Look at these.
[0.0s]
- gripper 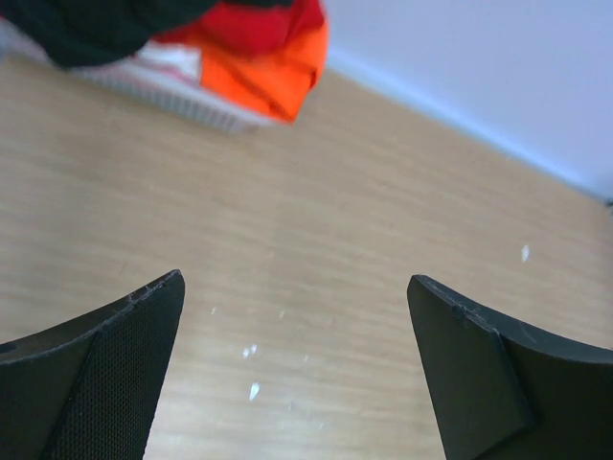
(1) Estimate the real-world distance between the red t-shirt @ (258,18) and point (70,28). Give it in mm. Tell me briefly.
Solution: About 147 mm.
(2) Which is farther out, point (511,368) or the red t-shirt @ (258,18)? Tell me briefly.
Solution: The red t-shirt @ (258,18), I'd say.
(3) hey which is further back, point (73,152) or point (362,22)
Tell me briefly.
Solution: point (362,22)
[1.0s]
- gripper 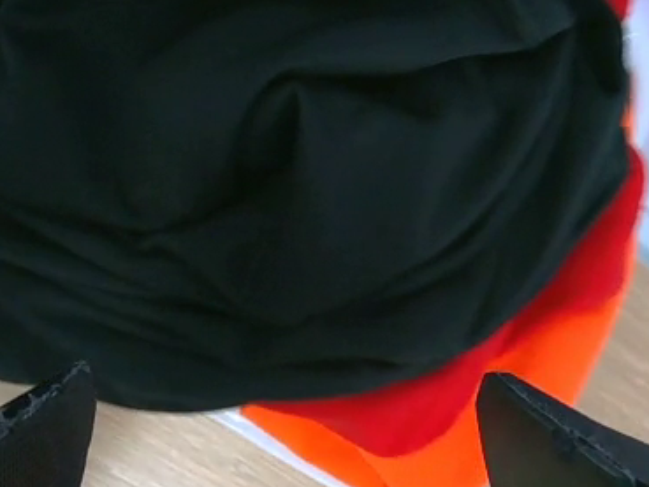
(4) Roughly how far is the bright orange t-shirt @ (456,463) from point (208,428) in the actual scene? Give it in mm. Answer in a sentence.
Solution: It comes to 162 mm.
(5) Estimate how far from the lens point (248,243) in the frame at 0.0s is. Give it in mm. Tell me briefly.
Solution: Looks like 456 mm.
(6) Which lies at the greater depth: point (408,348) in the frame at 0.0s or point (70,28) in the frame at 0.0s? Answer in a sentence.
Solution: It's point (408,348) in the frame at 0.0s.
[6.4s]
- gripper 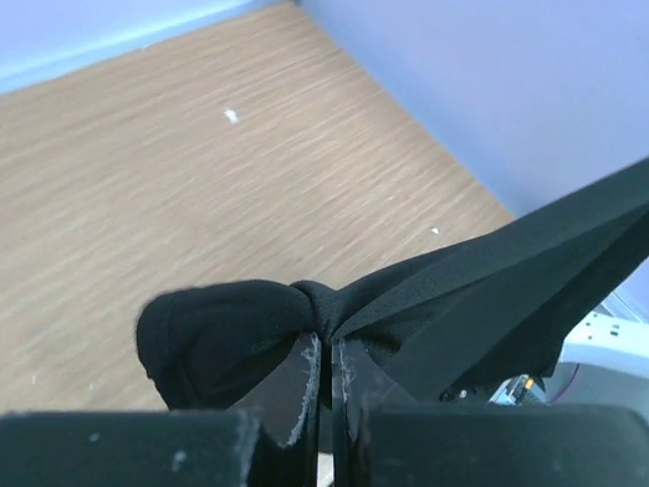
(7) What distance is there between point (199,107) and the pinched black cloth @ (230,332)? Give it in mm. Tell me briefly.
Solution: approx 706 mm
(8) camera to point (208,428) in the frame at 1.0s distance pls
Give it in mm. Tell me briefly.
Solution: Around 383 mm.
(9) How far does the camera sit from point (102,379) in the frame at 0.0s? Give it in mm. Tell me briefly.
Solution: About 86 mm.
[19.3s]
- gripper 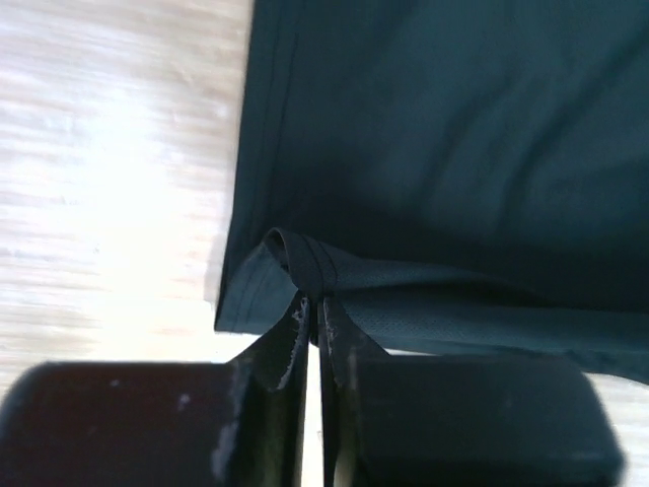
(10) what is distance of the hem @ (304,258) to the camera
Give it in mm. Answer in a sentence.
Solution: That's 168 mm.
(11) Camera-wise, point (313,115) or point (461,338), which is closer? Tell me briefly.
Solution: point (313,115)
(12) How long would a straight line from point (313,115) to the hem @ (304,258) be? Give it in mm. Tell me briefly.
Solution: Just about 66 mm.
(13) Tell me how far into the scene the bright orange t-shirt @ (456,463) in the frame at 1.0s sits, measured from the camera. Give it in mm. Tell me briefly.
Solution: 276 mm.
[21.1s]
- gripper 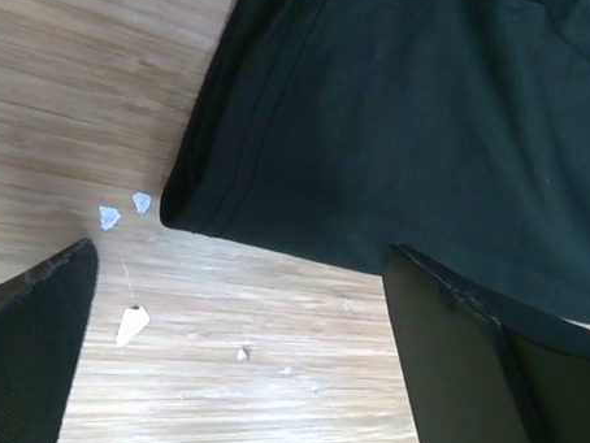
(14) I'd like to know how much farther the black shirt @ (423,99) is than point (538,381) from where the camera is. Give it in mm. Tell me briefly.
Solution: 96 mm, approximately.
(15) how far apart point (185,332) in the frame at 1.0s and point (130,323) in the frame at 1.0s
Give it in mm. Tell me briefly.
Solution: Roughly 16 mm.
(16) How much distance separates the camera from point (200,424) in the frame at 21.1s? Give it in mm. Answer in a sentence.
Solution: It's roughly 203 mm from the lens.
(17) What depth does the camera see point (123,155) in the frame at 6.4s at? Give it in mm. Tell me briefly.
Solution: About 715 mm.
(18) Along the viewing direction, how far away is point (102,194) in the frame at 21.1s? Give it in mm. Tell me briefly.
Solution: Estimated at 142 mm.
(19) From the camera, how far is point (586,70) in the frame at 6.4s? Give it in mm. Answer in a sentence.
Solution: It's about 710 mm away.
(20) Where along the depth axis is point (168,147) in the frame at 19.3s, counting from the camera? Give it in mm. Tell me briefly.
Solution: Around 182 mm.
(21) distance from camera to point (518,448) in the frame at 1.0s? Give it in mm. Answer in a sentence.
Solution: It's about 123 mm away.
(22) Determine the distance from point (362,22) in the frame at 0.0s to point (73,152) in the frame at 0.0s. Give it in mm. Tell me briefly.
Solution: 424 mm
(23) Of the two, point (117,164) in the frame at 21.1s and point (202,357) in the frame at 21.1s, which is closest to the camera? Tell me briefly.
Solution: Closer: point (117,164) in the frame at 21.1s
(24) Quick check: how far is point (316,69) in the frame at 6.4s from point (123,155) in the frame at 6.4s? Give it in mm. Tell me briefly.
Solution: roughly 396 mm
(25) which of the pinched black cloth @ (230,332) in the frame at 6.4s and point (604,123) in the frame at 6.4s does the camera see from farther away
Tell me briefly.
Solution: Looks like point (604,123) in the frame at 6.4s.
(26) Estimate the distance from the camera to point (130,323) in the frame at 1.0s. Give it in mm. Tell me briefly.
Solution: Around 193 mm.
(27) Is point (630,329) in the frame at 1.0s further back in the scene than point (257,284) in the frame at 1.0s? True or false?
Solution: True.
